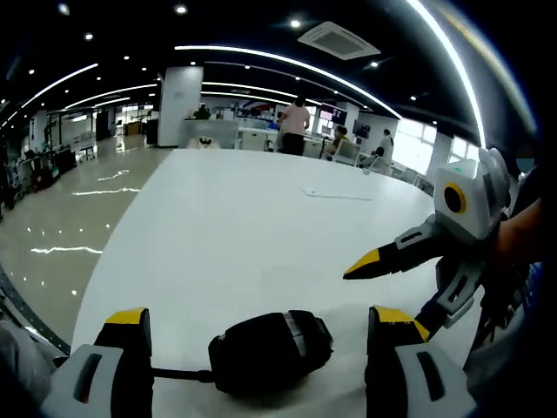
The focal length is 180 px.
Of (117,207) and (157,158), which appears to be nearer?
(117,207)

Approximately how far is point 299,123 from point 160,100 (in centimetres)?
433.1

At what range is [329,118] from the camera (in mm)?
3398

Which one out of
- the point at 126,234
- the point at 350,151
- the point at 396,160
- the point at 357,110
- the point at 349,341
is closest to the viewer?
the point at 349,341

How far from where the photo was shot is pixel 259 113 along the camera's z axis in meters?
5.065

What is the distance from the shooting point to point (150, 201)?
351mm

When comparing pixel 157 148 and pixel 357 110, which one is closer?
pixel 157 148

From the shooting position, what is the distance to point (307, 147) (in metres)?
3.460

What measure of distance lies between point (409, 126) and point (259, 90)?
5.144m

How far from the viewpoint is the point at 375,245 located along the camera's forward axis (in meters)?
0.354

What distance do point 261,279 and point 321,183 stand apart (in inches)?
21.01

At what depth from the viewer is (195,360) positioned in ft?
0.417

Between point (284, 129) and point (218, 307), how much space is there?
10.472ft

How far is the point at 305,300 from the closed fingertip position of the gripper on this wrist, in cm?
11.4

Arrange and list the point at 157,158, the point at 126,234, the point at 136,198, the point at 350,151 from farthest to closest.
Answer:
the point at 157,158, the point at 350,151, the point at 136,198, the point at 126,234

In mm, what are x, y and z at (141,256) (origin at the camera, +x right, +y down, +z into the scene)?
(-183, 49, 218)

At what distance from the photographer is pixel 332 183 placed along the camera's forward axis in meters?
0.703

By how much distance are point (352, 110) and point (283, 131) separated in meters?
4.533

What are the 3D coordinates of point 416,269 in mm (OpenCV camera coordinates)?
(316, 102, 297)

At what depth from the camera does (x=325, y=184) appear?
67.4 cm

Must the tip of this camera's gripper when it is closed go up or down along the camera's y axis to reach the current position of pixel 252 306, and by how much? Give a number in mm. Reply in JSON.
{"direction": "down", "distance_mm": 37}

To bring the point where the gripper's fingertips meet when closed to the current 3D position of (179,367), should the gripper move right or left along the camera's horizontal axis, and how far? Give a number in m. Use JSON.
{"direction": "left", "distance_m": 0.085}

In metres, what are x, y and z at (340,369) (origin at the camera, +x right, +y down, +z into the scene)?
(0.073, 0.151, 0.135)

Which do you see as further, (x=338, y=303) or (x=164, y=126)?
(x=164, y=126)

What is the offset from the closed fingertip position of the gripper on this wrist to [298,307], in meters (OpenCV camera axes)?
(0.032, 0.044, 0.088)

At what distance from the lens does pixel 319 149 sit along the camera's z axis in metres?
3.518

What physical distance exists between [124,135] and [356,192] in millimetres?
6387
